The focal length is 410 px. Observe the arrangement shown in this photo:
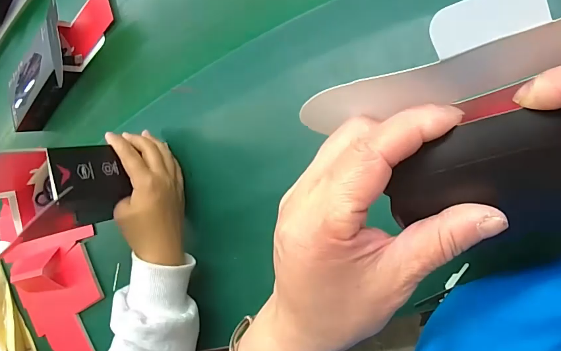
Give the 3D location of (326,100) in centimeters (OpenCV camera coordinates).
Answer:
(1.8, -3.1, 16.3)

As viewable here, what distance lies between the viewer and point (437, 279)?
0.318 metres

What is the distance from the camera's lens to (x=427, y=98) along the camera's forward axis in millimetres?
142

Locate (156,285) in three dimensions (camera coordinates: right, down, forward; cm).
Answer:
(-12.4, 10.1, 37.2)

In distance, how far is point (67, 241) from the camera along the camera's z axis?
0.558m

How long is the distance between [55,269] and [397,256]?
614 millimetres

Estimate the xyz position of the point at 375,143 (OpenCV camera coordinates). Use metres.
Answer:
(0.032, -0.011, 0.138)

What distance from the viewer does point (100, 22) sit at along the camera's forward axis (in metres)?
0.522

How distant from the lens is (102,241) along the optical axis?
20.95 inches

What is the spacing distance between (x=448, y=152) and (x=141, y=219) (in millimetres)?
311

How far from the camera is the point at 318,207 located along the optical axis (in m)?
0.142

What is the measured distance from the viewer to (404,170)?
0.513ft

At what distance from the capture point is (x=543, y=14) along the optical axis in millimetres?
108

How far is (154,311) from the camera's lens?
37.1cm
